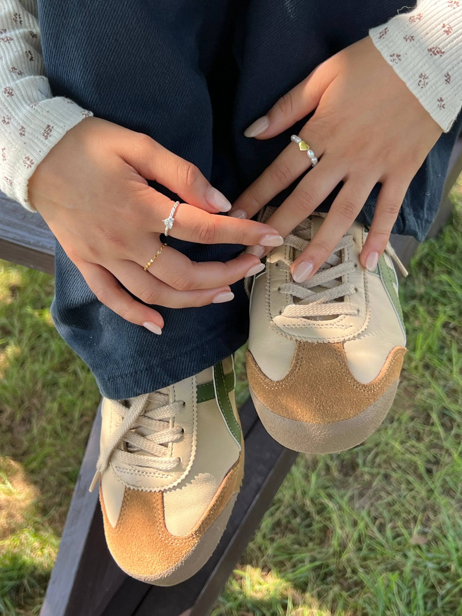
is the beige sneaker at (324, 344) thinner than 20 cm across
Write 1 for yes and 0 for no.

1

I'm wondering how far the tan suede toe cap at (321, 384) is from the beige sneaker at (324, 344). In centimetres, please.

2.6 cm

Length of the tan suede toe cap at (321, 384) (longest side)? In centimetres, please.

9.2 cm

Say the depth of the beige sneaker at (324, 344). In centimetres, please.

41.9 cm

